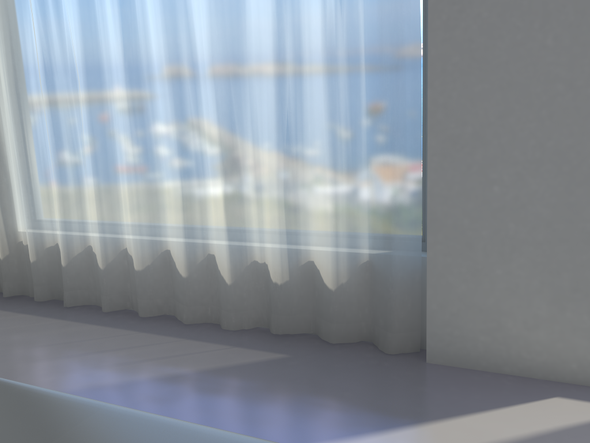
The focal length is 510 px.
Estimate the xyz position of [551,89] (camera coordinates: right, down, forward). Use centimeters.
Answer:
(105, -54, 209)

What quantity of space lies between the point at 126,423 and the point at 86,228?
3.22 meters

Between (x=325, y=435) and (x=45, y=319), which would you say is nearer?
(x=325, y=435)

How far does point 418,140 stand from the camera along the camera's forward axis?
2.44m

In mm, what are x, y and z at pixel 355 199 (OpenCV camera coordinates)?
(312, -114, 2625)

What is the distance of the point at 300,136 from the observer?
2686 mm

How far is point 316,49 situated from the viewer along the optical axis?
2.54 m

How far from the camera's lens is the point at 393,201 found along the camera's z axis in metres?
2.47

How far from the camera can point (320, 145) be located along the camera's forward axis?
261 cm

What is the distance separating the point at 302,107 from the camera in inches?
105

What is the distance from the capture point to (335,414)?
2.11 metres

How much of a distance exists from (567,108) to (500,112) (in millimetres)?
253

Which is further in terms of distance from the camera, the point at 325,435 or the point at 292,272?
the point at 292,272

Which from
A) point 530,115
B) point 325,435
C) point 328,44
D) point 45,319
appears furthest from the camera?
point 45,319

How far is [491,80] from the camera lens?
2.18 metres

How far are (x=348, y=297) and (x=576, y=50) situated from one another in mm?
1528

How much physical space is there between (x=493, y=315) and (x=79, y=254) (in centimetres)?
264

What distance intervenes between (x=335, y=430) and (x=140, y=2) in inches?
98.6

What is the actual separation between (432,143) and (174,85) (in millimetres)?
1483

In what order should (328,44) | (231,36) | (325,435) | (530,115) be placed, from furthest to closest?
(231,36)
(328,44)
(530,115)
(325,435)

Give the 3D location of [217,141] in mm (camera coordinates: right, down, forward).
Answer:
(-428, -440, 2819)

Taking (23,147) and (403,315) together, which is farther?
(23,147)

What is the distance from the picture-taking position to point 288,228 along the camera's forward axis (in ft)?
9.07
